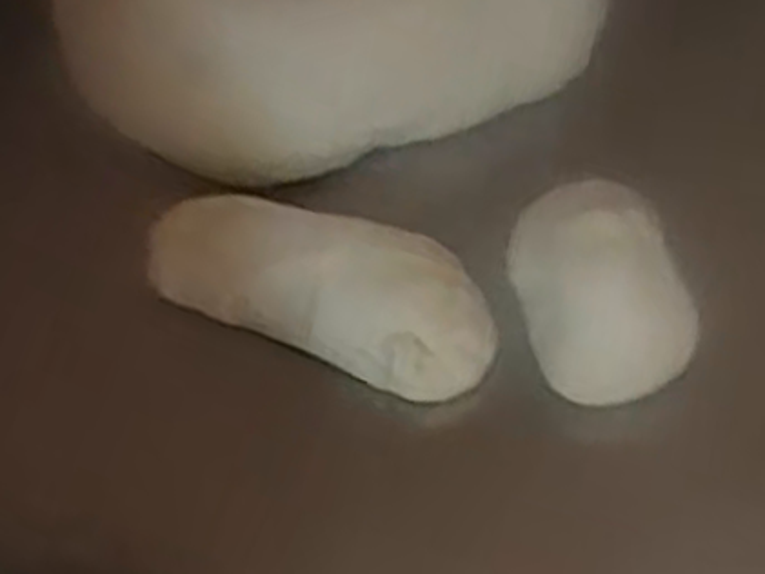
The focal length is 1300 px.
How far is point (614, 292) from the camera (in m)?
0.44
